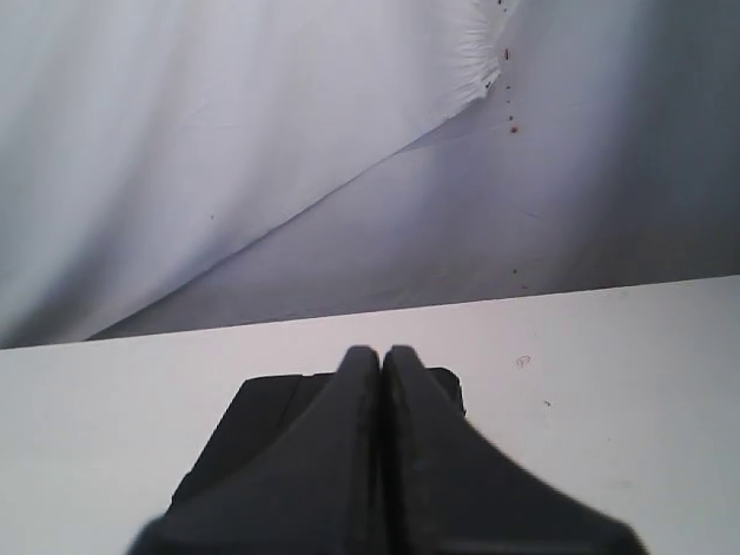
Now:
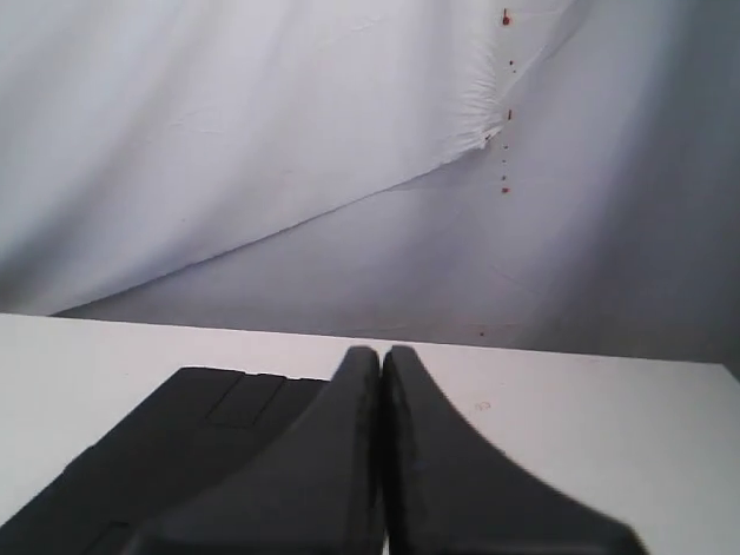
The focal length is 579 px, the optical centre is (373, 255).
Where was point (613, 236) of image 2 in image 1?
[630, 154]
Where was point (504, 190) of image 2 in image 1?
[513, 130]
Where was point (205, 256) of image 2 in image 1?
[239, 246]
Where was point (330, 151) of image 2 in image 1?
[335, 126]
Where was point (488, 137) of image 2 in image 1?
[488, 84]
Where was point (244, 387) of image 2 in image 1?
[304, 391]
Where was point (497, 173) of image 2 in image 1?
[504, 115]
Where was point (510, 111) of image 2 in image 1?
[507, 50]
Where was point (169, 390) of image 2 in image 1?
[240, 406]
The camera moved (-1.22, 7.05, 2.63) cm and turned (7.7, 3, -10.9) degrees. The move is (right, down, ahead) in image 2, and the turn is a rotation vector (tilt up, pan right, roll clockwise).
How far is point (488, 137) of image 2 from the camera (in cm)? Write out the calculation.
Match in image 1: (488, 84)
Lens distortion: small
Corrected for the turn = (488, 84) rotated by (-7.7, -3, 10.9) degrees = (476, 187)
Shift in y = 187 - 137 = 50 px
Pixels from centre = 187 - 255 = -68 px
Depth = (focal length * move down - pixels from centre * move ahead) / shift = (579 * 7.05 - (-68) * 2.63) / 50 = (4081.95 - (-178.84)) / 50 = 4260.79 / 50 = 85.2 cm
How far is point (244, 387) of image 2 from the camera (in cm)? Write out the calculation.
Match in image 1: (304, 391)
Lens distortion: small
Corrected for the turn = (304, 391) rotated by (-7.7, -3, 10.9) degrees = (236, 458)
Shift in y = 458 - 387 = 71 px
Pixels from centre = 458 - 255 = 203 px
Depth = (focal length * move down - pixels from centre * move ahead) / shift = (579 * 7.05 - 203 * 2.63) / 71 = (4081.95 - 533.89) / 71 = 3548.06 / 71 = 50.0 cm
